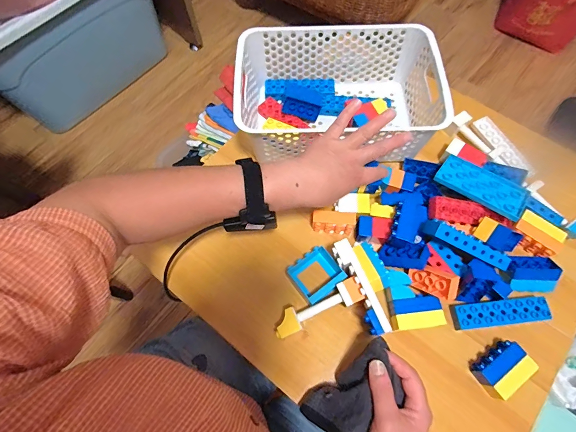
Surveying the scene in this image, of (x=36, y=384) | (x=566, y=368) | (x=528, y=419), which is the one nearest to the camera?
(x=36, y=384)

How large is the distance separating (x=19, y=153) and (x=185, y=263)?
108.3 cm

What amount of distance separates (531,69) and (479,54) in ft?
0.722

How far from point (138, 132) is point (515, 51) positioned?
154.8 centimetres

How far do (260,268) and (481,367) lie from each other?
32.4cm

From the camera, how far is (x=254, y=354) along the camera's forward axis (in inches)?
18.15

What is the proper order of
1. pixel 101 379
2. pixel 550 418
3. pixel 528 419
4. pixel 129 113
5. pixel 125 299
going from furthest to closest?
pixel 129 113 > pixel 125 299 > pixel 550 418 > pixel 528 419 > pixel 101 379

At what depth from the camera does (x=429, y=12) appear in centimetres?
145.4

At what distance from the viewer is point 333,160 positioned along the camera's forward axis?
430 mm

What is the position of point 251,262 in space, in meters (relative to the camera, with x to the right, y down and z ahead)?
(-0.057, 0.072, 0.521)

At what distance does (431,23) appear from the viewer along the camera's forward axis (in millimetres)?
1429

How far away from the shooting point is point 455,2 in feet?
4.867

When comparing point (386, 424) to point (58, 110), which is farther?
point (58, 110)

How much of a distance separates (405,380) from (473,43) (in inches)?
59.14

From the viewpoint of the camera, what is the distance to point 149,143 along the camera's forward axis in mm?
1231

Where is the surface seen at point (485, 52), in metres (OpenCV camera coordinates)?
(0.819, -0.675, 1.369)

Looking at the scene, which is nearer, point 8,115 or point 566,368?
point 566,368

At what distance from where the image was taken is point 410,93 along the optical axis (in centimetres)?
60.0

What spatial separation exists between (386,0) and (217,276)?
1.018 m

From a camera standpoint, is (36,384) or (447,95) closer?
(36,384)

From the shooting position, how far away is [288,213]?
534mm

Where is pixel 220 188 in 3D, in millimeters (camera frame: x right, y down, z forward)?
(-74, -31, 373)

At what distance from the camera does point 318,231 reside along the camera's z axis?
20.61 inches
